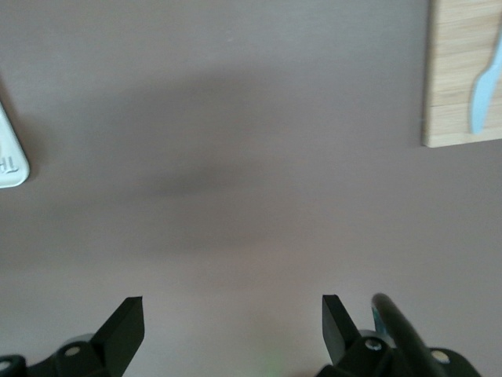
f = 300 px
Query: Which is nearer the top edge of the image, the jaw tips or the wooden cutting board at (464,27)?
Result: The wooden cutting board at (464,27) is nearer the top of the image than the jaw tips.
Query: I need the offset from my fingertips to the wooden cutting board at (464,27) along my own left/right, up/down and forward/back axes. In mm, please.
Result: It needs 257 millimeters right, 223 millimeters up and 208 millimeters forward.
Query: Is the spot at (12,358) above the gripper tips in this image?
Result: No.
